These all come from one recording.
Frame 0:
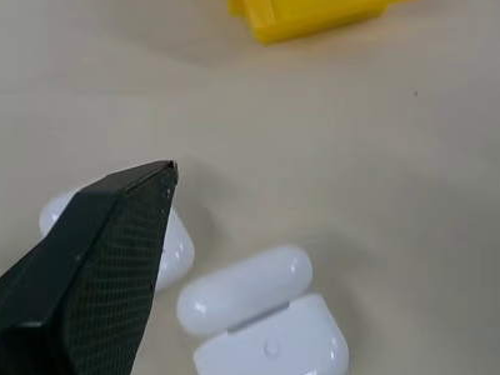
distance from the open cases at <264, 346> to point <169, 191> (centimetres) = 9.5
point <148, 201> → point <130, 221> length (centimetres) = 0.9
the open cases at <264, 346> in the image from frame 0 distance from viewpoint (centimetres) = 17.7
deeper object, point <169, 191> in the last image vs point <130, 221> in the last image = point <169, 191> in the last image
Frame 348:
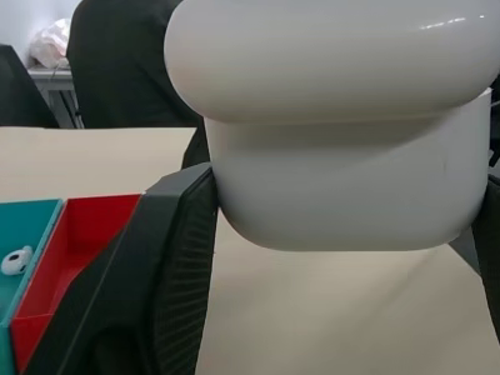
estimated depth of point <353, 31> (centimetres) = 7.0
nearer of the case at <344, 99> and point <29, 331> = case at <344, 99>
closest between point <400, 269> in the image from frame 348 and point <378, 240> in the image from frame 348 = point <378, 240> in the image from frame 348
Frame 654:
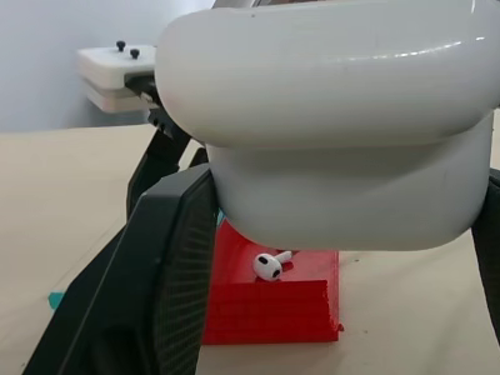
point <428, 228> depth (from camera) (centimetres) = 8.4
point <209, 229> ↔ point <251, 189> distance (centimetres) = 1.1
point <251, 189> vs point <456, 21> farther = point <251, 189>
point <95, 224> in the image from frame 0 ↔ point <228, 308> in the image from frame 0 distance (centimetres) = 12.0
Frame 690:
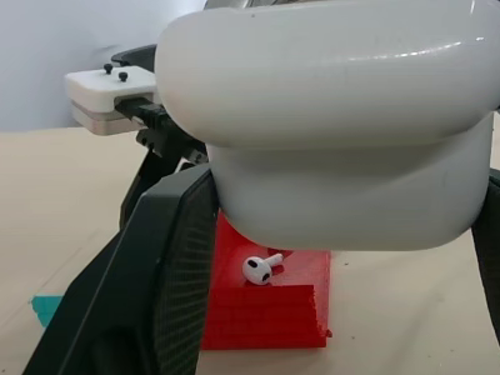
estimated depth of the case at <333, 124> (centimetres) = 7.2
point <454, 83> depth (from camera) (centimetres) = 6.5
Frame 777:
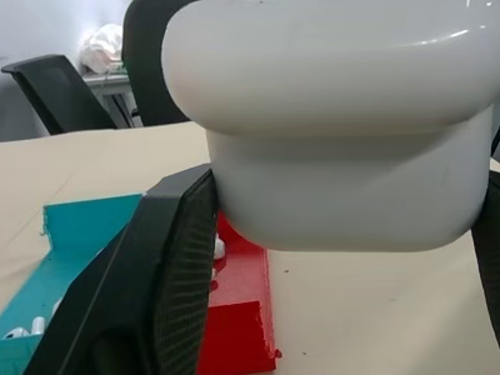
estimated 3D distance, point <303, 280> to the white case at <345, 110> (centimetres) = 27.4
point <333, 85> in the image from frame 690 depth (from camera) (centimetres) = 6.9
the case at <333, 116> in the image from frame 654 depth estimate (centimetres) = 7.2
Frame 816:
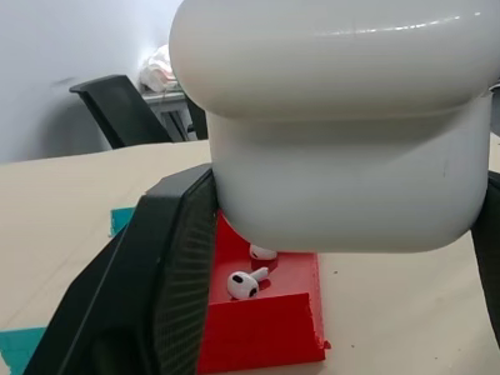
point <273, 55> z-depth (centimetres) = 7.4
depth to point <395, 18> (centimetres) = 7.0
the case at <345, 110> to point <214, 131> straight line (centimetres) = 2.6
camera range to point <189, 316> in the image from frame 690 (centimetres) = 7.7
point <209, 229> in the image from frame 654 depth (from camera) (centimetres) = 9.1
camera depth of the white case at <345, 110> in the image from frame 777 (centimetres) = 7.3
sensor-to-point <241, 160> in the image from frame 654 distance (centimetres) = 8.7
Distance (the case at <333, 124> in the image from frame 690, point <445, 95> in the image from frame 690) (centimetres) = 1.7
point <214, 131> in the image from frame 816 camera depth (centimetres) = 9.0
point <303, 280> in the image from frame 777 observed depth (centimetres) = 33.6
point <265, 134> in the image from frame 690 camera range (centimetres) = 7.6
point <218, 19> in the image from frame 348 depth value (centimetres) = 7.6
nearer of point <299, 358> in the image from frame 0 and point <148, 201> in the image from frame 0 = point <148, 201> in the image from frame 0
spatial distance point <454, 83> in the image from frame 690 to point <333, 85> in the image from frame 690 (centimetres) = 1.7
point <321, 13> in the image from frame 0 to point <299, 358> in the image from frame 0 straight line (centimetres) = 22.6
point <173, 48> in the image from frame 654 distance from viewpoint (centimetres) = 7.9
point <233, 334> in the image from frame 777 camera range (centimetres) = 24.6
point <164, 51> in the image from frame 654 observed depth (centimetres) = 8.0
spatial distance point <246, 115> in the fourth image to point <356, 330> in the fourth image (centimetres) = 25.3
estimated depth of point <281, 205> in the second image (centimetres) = 9.1
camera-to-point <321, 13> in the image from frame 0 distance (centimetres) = 31.5
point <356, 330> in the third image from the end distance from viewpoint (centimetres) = 29.9
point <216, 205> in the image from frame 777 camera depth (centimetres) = 9.7
